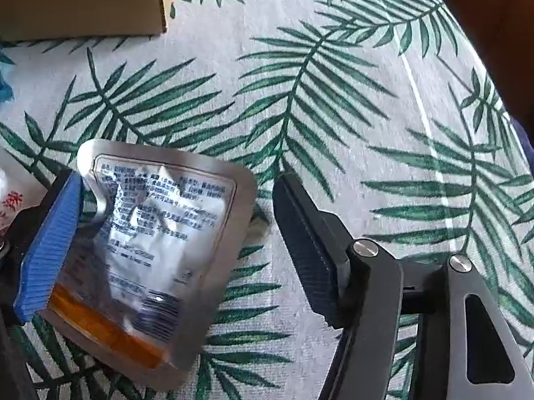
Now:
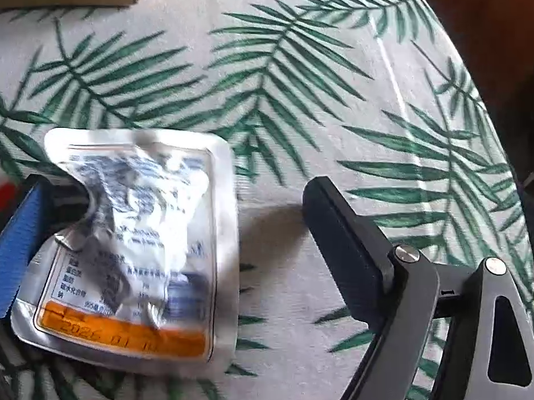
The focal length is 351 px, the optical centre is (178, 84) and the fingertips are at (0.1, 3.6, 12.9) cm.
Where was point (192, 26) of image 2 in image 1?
[220, 53]
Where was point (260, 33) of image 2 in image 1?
[286, 56]
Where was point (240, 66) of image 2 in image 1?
[267, 92]
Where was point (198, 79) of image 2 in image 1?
[227, 106]
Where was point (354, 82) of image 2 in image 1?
[378, 101]
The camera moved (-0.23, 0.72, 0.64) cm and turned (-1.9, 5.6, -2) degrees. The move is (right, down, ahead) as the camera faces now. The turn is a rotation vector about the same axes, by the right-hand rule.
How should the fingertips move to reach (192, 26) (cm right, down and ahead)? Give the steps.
In image 1: (220, 53)
Lens distortion: small
Without the rotation = (220, 53) rotated by (1.9, -5.6, 2) degrees = (187, 42)
Parallax in y = 42 − 26 = 16 px
Pixels from centre = 42 − 84 = -42 px
Depth = (focal length × move down − pixels from centre × move ahead) ÷ parallax = (351 × 0.72 − (-42) × 0.64) ÷ 16 = (252.72 − (-26.88)) ÷ 16 = 279.6 ÷ 16 = 17.5 cm
Right of the camera = (x − centre x) × depth ÷ focal length = (192 − 178) × 17.5 ÷ 351 = 0.7 cm
Down from the camera = (y − centre y) × depth ÷ focal length = (26 − 84) × 17.5 ÷ 351 = -2.9 cm
From the fingertips = (right, down, depth) − fingertips = (0.7, -2.9, 17.5) − (0.1, 3.6, 12.9) = (0.6, -6.5, 4.6) cm
Between the fingers? no
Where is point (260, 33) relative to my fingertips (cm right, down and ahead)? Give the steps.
In image 1: (286, 56)
Lens distortion: too large to triangulate
Estimated depth ≈ 17.0 cm
Right of the camera ≈ 4.1 cm
Down from the camera ≈ -2.6 cm
From the fingertips = (right, down, depth) − fingertips = (4.1, -2.6, 17.0) − (0.1, 3.6, 12.9) = (4.0, -6.2, 4.1) cm
Between the fingers? no
